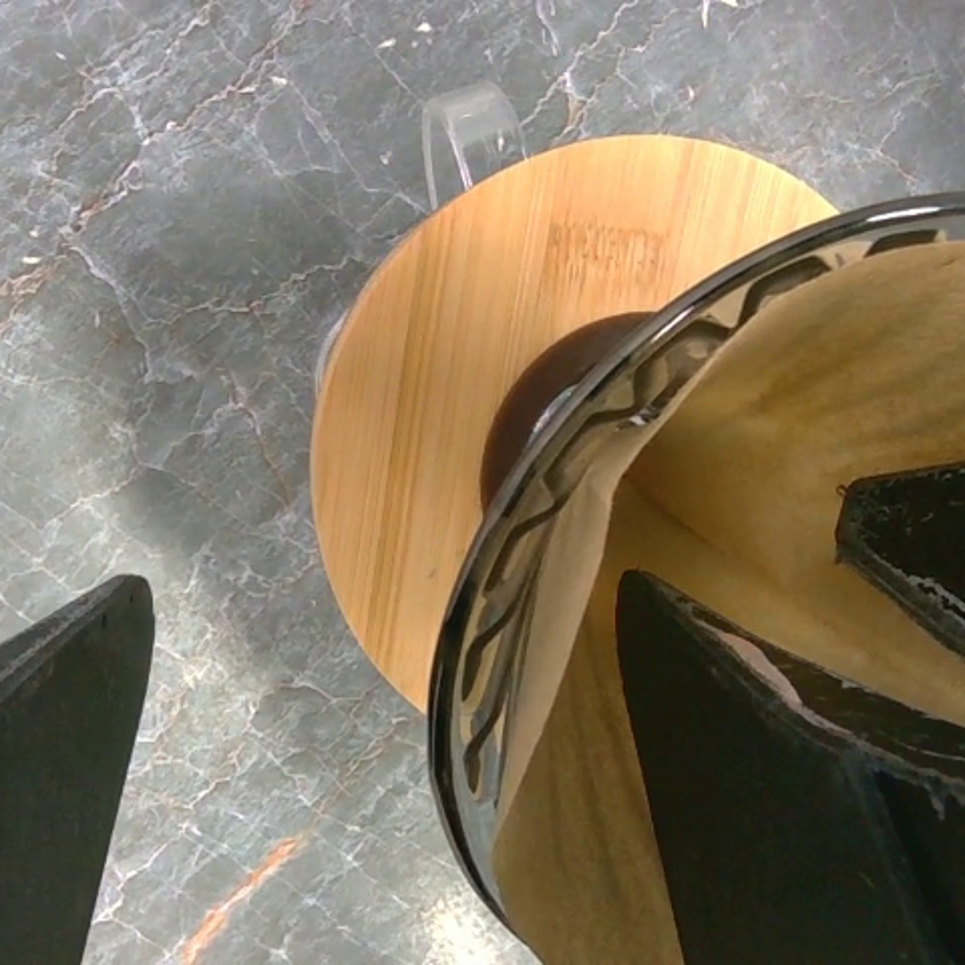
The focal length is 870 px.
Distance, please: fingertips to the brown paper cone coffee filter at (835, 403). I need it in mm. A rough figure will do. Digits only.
77

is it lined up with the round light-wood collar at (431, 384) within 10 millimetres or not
no

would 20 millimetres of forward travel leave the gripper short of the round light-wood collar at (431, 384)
yes

